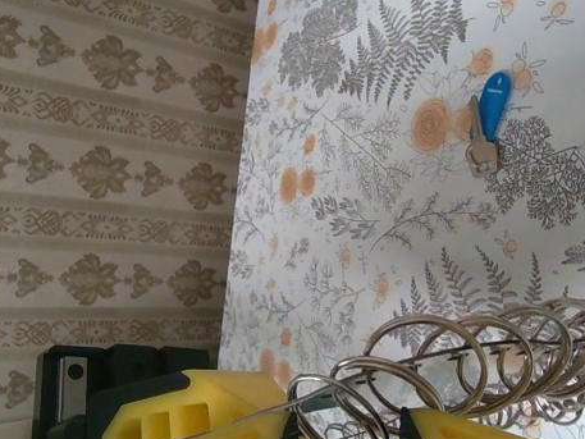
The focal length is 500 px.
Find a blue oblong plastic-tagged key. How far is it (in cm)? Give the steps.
Position in the image: (494, 100)
Edges: (484, 130), (503, 72)
Span in pixels = √((503 − 484)² + (130 − 72)²) = 61 px
True span ≈ 3.8 cm
Depth = focal length × true span ÷ span in pixels = 500 × 3.8 ÷ 61 = 31.1 cm
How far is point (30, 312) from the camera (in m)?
0.619
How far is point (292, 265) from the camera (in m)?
0.527
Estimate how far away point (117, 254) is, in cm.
66.9
